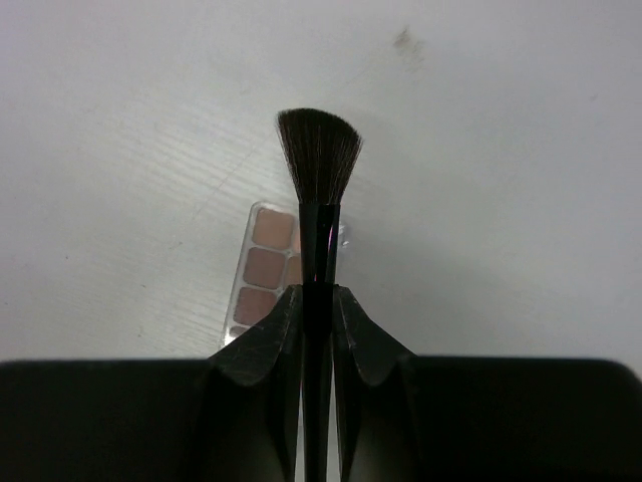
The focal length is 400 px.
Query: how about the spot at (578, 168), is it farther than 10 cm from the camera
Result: yes
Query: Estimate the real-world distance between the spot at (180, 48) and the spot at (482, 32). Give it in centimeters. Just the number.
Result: 17.0
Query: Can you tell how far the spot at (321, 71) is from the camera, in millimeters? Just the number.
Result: 218
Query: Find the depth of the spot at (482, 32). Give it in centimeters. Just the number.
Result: 22.4
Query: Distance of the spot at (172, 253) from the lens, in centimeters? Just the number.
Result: 21.4
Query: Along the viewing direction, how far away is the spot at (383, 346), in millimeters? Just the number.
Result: 86
